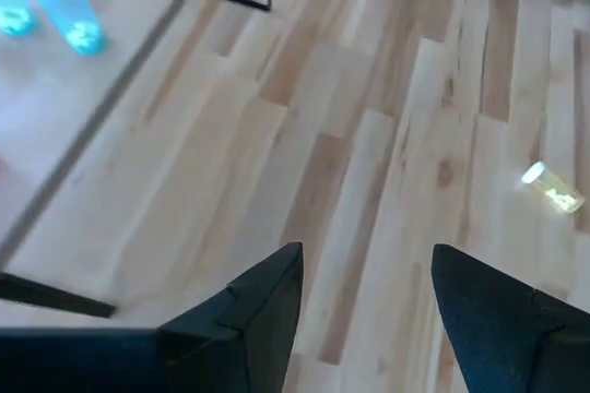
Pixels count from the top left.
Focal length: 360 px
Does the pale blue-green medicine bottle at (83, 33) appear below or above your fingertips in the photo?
above
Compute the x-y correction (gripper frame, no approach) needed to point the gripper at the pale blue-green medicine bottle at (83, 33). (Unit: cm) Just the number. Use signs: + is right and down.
[-18, -8]
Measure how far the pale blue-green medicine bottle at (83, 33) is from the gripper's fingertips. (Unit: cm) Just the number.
24
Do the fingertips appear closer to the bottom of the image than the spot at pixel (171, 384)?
no
